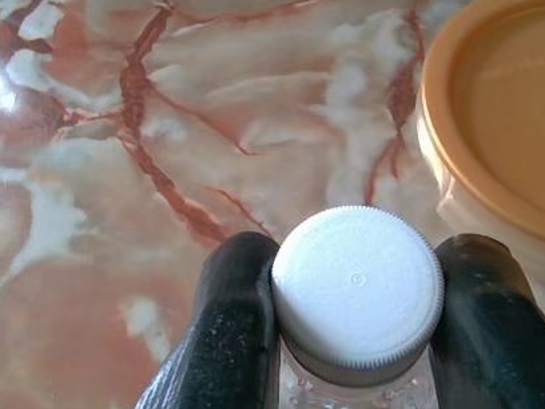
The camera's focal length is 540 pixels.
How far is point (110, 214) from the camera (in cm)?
25.1
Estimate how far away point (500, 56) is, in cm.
21.2
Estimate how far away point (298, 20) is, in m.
0.299
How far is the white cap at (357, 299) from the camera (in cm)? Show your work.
True span ≈ 3.0 cm
Edges: (357, 206), (357, 385)
Span in pixels = 385 − 206 = 179 px
Depth = focal length × true span ÷ span in pixels = 540 × 3.0 ÷ 179 = 9.1 cm
